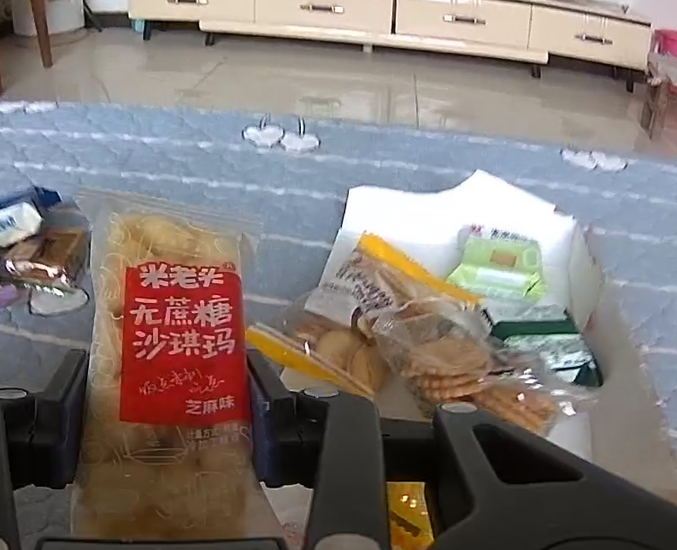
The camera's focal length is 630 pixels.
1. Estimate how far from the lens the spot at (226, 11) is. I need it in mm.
2425 mm
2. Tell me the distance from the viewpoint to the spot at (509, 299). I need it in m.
0.35 m
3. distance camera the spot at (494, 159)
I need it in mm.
520 mm
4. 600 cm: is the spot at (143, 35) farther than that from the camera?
No
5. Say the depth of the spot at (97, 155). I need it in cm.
48 cm
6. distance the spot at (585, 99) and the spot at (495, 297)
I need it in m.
2.22 m
